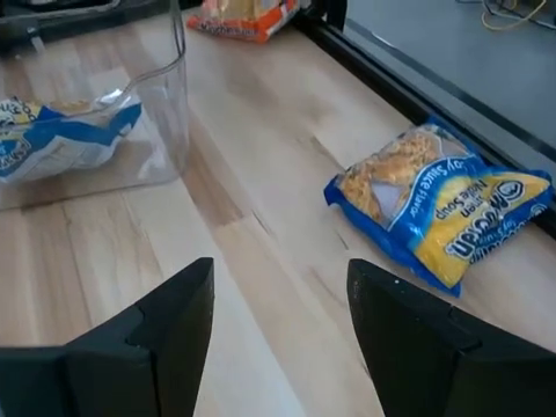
the yellow-and-blue noodle packet @ 439,206 sideways correction (mm): 124 to the right
forward gap from the jaw tips along the gripper's axis to the yellow-and-blue noodle packet @ 439,206 (mm): 152
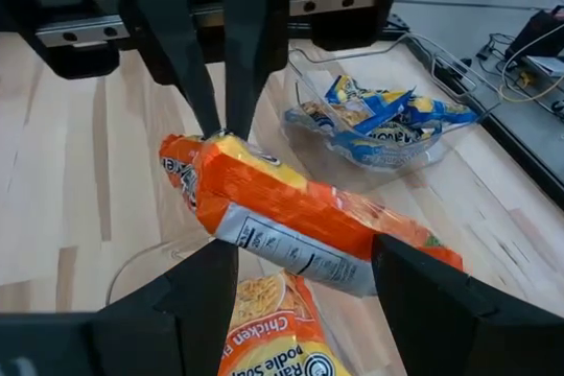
the packet @ 306,225 sideways correction (mm): 1 to the left
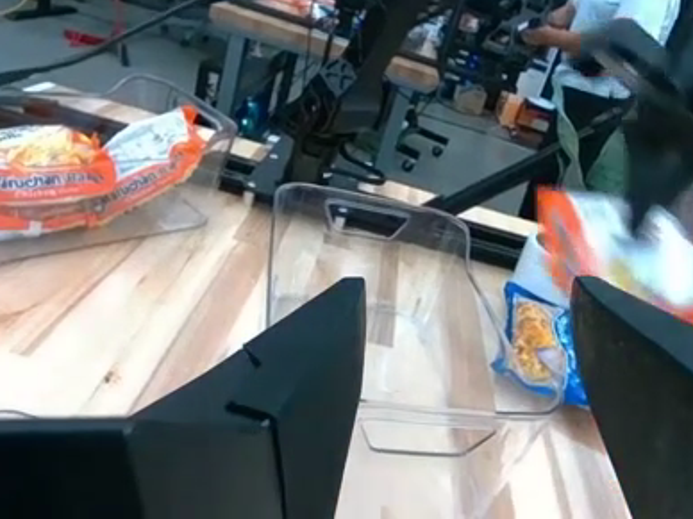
the orange-red packet @ 656,266 sideways correction (mm): 135 to the right
